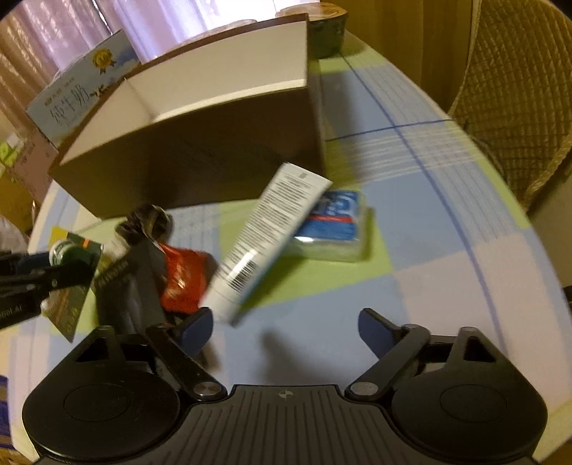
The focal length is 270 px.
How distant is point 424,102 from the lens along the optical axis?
294 millimetres

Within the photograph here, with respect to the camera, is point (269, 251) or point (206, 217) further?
point (206, 217)

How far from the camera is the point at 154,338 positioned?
8.2cm

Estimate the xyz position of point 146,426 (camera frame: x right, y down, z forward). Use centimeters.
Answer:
(-2.9, 3.6, 4.0)

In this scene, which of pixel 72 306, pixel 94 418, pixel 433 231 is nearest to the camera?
pixel 94 418

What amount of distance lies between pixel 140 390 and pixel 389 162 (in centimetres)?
28.4

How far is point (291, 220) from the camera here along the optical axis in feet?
0.655

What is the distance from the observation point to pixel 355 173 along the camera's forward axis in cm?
26.3

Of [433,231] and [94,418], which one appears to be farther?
[433,231]

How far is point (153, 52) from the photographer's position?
1.009 metres

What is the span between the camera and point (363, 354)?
18.2 cm

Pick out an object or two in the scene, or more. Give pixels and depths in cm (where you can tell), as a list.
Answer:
- blue-labelled clear packet (334, 224)
- red sachet (182, 274): 20.7 cm
- black box (125, 290): 20.3 cm
- white tube (266, 238): 20.1 cm

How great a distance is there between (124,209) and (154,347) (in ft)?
0.986

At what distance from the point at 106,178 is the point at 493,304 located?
405 millimetres

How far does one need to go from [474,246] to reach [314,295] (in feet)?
0.499

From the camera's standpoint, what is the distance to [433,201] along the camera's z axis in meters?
0.227

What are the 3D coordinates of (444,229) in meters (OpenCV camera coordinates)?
(0.143, -0.017, 0.211)

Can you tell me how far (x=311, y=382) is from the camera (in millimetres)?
181
